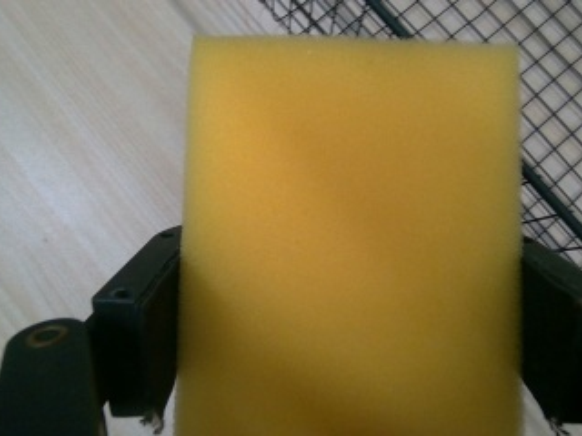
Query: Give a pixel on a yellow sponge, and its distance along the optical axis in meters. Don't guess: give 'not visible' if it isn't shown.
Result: 351,237, 0.07 m
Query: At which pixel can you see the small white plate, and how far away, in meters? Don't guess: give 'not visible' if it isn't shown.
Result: not visible
